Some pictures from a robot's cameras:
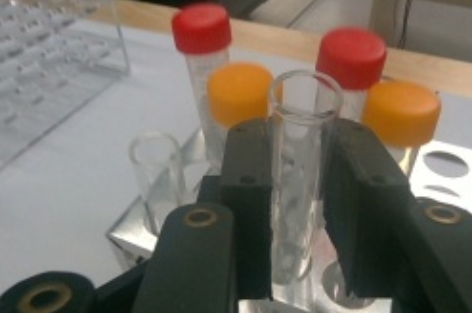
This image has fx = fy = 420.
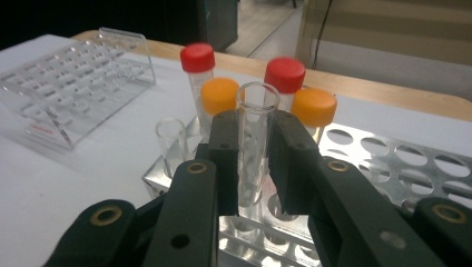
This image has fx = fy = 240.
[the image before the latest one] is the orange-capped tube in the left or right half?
right
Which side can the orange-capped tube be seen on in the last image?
right
